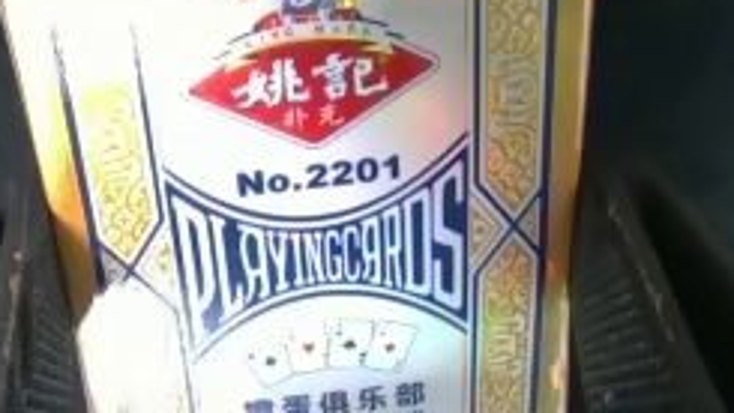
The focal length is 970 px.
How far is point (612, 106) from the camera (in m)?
0.144
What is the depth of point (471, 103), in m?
0.101
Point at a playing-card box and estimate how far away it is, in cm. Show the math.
Position in the image: (310, 154)
Edges: (46, 177), (582, 111)
Span in pixels = sqrt((582 - 46)**2 + (177 - 111)**2) = 540 px
Actual span ~ 5.7 cm
Distance from the camera = focal length * actual span / span in pixels = 970 * 5.7 / 540 = 10.2 cm
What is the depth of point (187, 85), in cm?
9.8
